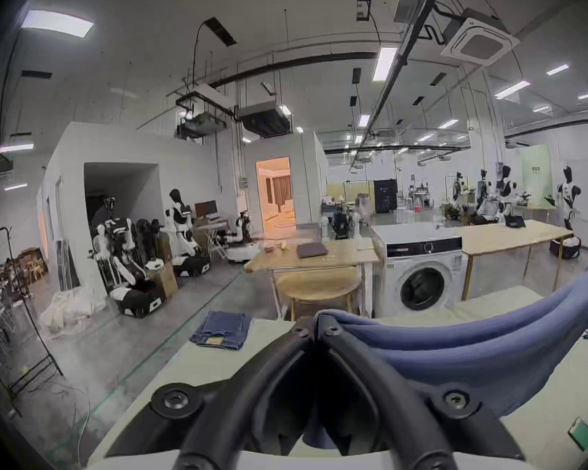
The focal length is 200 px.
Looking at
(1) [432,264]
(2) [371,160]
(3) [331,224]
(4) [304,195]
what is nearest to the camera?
(1) [432,264]

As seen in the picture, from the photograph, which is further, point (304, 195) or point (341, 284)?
point (304, 195)

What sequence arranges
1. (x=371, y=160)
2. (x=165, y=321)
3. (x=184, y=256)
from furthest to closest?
(x=371, y=160), (x=184, y=256), (x=165, y=321)

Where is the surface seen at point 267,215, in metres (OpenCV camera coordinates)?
(-0.911, -0.672, 6.829)

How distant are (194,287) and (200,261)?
22.48 inches

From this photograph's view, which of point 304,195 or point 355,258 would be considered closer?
point 355,258

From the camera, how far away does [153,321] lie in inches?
74.59

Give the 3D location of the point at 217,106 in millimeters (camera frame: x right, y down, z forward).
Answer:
(-1900, -3056, 3985)

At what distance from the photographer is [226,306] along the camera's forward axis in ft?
7.377

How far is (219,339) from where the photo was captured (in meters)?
0.817

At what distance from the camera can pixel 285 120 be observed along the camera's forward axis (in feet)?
17.261

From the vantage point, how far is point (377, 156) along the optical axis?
7.204 m

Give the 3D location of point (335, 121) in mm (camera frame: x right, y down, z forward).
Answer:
(1687, -4892, 7552)

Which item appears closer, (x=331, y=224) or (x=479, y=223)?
(x=331, y=224)

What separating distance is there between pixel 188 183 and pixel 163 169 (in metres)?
0.875

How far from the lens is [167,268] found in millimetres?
2613

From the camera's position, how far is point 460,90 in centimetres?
379.4

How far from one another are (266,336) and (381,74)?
14.398 ft

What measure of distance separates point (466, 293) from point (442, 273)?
13.23 inches

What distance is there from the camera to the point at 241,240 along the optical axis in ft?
11.996

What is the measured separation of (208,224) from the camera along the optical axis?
4.482m

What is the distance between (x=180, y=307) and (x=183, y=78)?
4.827 m

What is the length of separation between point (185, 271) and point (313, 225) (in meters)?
3.968
